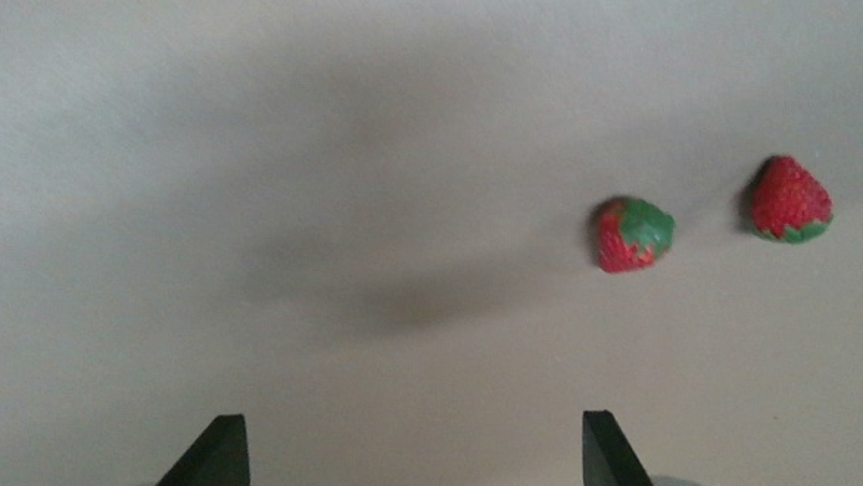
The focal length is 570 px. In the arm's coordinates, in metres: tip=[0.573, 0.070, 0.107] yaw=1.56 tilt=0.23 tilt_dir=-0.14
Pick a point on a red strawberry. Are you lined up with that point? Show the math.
Red strawberry: at (793, 208)
Where the gripper would land: (436, 255)
Offset right in the picture ≈ 0.152 m
Offset up in the picture ≈ 0.032 m
Picture right, in the arm's axes = (cos(yaw), sin(yaw)) = (cos(1.56), sin(1.56)) = (0.011, 1.000)
Picture up, in the arm's axes = (-sin(yaw), cos(yaw)) = (-1.000, 0.011)
Move = offset right * picture right + offset up * picture up = 0.152 * (0.011, 1.000) + 0.032 * (-1.000, 0.011) = (-0.030, 0.152) m
Goal = tip + move = (0.573, 0.070) + (-0.030, 0.152) = (0.543, 0.222) m
Distance to move = sqrt((-0.030)^2 + 0.152^2) = 0.155 m
Lined up (within 0.02 m)? 0.155 >= 0.02, so no
